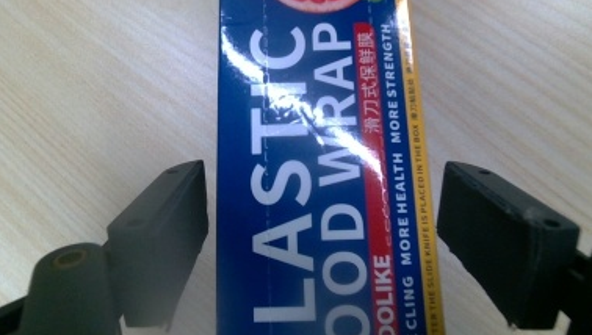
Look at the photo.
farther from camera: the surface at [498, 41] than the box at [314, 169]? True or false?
True.
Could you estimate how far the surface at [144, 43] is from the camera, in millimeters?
Somewhere near 139 mm.
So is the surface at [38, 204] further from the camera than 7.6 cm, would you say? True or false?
True.
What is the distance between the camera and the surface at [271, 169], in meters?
Maybe 0.080 m.
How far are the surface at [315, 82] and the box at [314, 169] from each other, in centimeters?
Around 2.2 cm.
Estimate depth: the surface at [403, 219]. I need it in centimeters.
Roughly 7.8 cm from the viewpoint.
